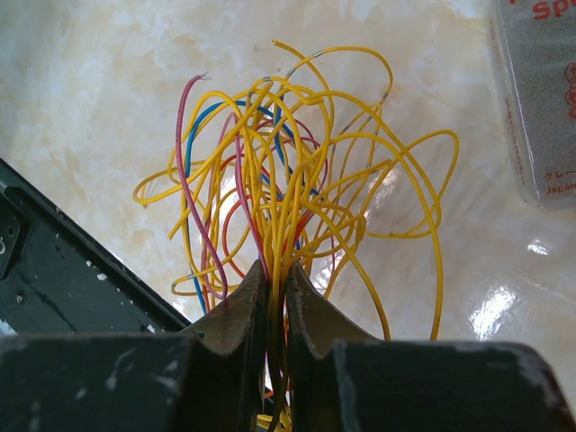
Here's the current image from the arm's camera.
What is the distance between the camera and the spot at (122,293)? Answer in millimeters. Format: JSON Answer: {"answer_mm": 291}
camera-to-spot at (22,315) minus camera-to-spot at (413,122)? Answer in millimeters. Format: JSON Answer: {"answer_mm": 127}
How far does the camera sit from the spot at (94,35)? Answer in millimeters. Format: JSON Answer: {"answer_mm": 287}
